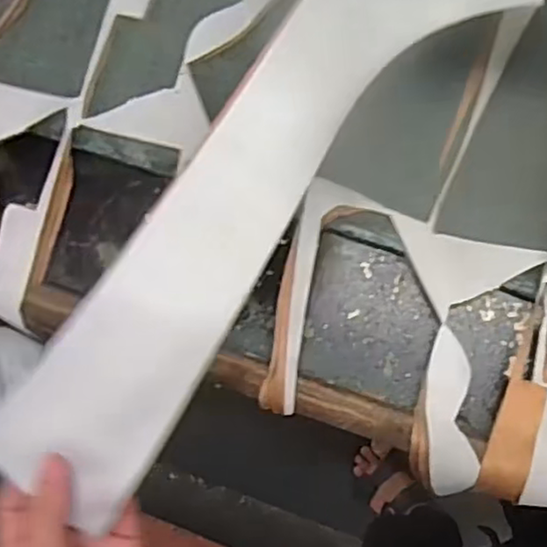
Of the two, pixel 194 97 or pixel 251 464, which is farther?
pixel 251 464

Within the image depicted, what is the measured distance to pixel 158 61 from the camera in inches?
21.07

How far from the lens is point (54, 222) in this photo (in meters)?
0.556

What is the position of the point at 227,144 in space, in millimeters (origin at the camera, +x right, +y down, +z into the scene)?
(-25, -75, 400)

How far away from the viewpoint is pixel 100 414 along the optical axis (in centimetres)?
41.0

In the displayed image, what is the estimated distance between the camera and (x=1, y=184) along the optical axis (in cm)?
57.6

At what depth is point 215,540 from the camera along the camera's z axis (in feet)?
4.629

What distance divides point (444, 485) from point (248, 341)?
18.4cm

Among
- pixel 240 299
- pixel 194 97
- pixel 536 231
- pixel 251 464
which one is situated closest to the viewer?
pixel 240 299

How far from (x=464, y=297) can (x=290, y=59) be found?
8.30 inches

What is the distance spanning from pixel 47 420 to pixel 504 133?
368mm

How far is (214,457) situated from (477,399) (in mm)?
1003

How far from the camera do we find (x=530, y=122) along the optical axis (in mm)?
484

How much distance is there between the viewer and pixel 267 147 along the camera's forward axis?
39.6 cm

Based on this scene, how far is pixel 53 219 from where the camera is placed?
554mm

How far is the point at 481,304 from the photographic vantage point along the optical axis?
499 mm

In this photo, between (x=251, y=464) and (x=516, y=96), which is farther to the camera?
(x=251, y=464)

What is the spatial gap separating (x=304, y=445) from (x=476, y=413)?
91.4cm

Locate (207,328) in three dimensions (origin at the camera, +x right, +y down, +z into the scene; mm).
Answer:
(-38, 34, 401)

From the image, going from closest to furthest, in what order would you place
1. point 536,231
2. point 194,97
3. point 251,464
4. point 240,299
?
point 240,299
point 536,231
point 194,97
point 251,464

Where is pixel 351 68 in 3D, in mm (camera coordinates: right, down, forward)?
(45, -116, 381)

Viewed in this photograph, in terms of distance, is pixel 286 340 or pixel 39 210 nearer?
pixel 286 340

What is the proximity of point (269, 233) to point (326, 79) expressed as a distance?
0.094 meters
